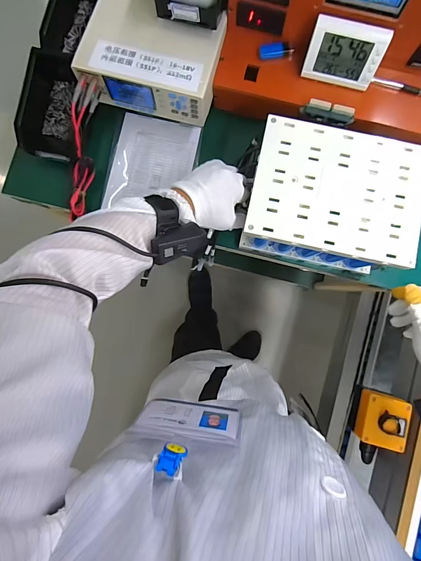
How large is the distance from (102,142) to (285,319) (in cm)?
101.2

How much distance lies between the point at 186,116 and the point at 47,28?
11.87 inches

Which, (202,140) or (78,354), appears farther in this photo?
(202,140)

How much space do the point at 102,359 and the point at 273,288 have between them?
2.318 feet

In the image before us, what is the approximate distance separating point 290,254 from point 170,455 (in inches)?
16.26

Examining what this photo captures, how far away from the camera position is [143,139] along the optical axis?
2.059ft

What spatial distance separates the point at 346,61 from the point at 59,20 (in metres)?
0.53

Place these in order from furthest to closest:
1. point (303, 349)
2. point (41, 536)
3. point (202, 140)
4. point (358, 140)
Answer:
point (303, 349) > point (202, 140) > point (358, 140) > point (41, 536)

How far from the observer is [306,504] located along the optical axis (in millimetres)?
255

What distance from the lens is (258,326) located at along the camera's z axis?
1400 mm

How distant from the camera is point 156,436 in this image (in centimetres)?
29.4

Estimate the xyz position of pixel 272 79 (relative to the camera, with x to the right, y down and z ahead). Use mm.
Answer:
(107, -348, 539)

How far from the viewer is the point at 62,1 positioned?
0.59 m

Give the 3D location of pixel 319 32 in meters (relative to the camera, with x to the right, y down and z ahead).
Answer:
(0.164, -0.371, 0.458)

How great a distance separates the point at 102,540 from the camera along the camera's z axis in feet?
0.61

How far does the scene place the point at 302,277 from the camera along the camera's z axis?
122.4cm

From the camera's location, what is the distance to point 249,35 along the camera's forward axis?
524 millimetres

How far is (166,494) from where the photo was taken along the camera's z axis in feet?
0.77

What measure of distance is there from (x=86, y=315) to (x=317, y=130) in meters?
0.39

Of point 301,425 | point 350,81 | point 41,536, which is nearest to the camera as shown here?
point 41,536

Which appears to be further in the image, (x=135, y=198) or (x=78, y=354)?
(x=135, y=198)

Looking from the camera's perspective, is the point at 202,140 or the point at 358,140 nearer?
the point at 358,140

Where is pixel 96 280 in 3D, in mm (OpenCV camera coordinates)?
(-113, -1, 339)
